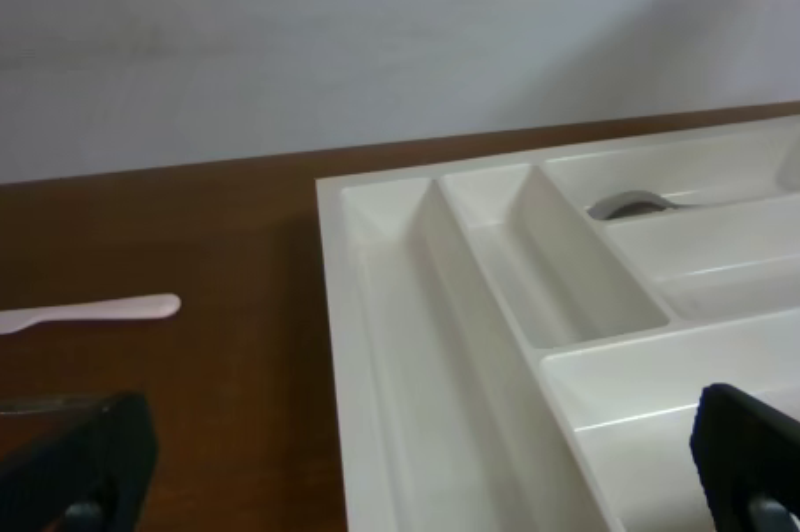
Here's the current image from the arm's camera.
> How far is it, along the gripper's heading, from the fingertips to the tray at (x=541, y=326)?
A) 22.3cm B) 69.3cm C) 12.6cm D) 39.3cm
A)
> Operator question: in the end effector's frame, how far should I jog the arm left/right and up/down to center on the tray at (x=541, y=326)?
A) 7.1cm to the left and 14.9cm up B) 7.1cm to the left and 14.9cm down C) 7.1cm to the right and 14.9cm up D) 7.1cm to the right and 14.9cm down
D)
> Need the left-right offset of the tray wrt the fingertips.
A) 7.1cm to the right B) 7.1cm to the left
A)
